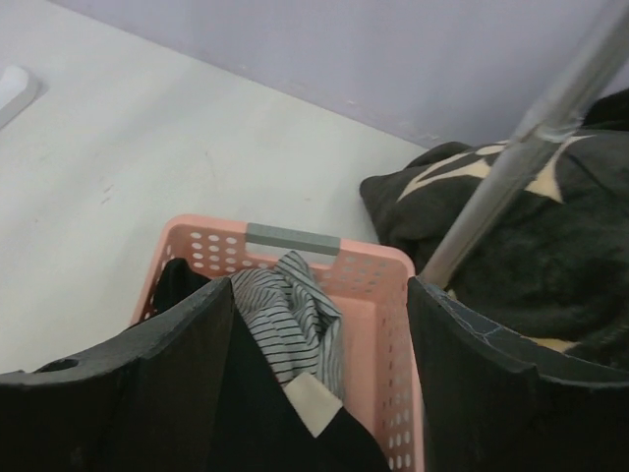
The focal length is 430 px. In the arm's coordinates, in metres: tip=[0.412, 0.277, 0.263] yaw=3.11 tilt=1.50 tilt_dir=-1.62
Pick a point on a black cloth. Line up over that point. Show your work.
Black cloth: pixel (601, 269)
Where the gripper would land: (280, 387)
Error right in the picture ≈ 0.187 m
Error up in the picture ≈ 0.061 m
Picture right, in the arm's axes = (cos(yaw), sin(yaw)) = (cos(3.11), sin(3.11)) = (-1.000, 0.032)
Picture up, in the arm's axes = (-sin(yaw), cos(yaw)) = (-0.032, -1.000)
Move = error right · picture right + error up · picture up = 0.187 · (-1.000, 0.032) + 0.061 · (-0.032, -1.000) = (-0.189, -0.055) m
Goal = tip + move = (0.412, 0.277) + (-0.189, -0.055) = (0.223, 0.222) m
Distance to move = √((-0.189)² + (-0.055)²) = 0.197 m
Lined up before moving (within 0.02 m)? 0.197 ≥ 0.02, so no
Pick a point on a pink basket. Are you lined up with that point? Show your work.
Pink basket: pixel (364, 279)
Where the gripper would land: (280, 387)
Error right in the picture ≈ 0.077 m
Error up in the picture ≈ 0.121 m
Picture right, in the arm's axes = (cos(yaw), sin(yaw)) = (cos(3.11), sin(3.11)) = (-1.000, 0.032)
Picture up, in the arm's axes = (-sin(yaw), cos(yaw)) = (-0.032, -1.000)
Move = error right · picture right + error up · picture up = 0.077 · (-1.000, 0.032) + 0.121 · (-0.032, -1.000) = (-0.081, -0.119) m
Goal = tip + move = (0.412, 0.277) + (-0.081, -0.119) = (0.331, 0.158) m
Distance to move = √((-0.081)² + (-0.119)²) = 0.144 m
Lined up (within 0.02 m)? 0.144 ≥ 0.02, so no
